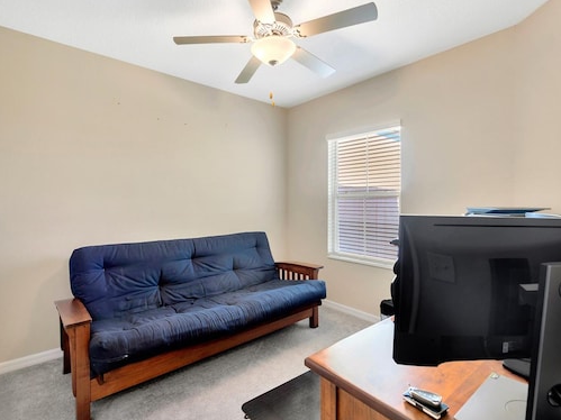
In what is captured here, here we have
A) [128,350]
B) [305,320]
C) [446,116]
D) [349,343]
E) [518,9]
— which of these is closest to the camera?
[349,343]

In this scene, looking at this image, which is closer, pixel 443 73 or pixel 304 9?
pixel 304 9

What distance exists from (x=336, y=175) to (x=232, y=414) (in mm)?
2642

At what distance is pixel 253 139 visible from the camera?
12.2 ft

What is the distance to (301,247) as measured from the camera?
13.0 feet

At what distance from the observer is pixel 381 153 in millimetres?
3158

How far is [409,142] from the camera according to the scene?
2882 mm

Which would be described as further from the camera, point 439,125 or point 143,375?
point 439,125

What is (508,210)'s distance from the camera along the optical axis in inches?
72.2

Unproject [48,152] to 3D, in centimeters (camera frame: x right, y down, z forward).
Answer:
(-191, -48, 230)

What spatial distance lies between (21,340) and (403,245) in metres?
2.90

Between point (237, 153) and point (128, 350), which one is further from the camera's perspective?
point (237, 153)

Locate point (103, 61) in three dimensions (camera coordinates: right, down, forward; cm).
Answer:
(-161, -136, 255)

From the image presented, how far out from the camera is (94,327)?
6.61ft

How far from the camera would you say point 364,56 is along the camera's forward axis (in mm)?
2680

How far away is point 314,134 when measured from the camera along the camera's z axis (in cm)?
376

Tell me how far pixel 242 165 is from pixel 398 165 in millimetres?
1773

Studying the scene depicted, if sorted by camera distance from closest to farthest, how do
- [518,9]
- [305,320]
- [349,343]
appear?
[349,343]
[518,9]
[305,320]

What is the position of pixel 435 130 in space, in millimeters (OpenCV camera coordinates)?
(1390, -721, 2713)

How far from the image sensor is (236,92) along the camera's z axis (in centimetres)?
347

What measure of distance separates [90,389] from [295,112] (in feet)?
11.7

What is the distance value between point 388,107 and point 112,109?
2679mm

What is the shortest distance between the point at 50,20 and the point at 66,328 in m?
2.16
